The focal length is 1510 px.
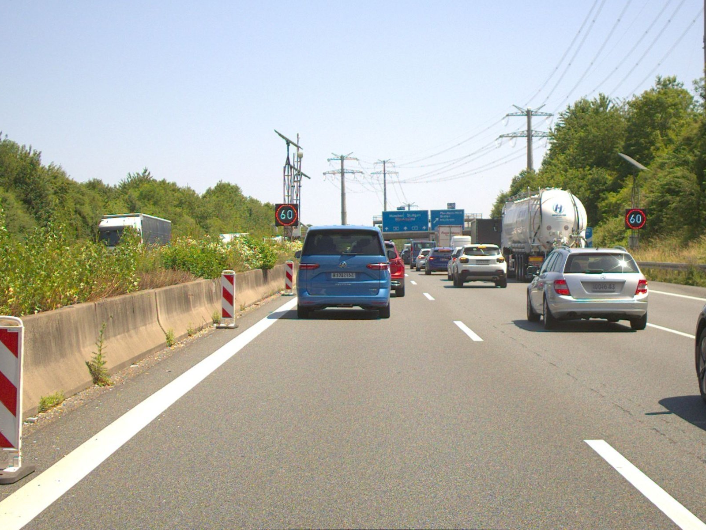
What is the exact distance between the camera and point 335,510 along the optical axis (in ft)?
28.3

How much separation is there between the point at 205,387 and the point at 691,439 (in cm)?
581

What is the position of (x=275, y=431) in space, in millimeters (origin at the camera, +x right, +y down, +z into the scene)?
(-616, 1317, 12055)

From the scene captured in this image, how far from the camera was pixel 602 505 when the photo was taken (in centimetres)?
876

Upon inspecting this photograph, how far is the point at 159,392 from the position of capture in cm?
1504

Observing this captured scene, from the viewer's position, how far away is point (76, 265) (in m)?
15.4

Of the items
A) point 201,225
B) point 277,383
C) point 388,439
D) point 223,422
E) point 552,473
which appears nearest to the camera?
point 552,473

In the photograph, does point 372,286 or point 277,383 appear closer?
point 277,383

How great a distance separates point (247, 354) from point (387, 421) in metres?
7.51

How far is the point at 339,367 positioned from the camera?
18.4 metres

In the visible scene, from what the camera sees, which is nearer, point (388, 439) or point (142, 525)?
point (142, 525)

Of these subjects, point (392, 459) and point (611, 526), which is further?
point (392, 459)

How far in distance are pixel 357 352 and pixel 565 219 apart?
40.7 meters

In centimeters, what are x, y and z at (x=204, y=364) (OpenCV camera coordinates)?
(-183, 122, 1877)

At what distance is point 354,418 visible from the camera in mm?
12993

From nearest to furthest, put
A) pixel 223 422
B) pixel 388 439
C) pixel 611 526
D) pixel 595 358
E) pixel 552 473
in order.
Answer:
pixel 611 526
pixel 552 473
pixel 388 439
pixel 223 422
pixel 595 358

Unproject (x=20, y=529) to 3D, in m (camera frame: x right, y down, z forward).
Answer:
(-1.72, 1.36, 7.88)

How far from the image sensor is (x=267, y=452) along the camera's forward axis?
429 inches

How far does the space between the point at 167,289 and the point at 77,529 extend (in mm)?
14146

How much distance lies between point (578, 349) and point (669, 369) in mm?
3456

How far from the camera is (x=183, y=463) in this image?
33.6 feet

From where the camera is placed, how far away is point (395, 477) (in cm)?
985

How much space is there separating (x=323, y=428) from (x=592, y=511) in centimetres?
429
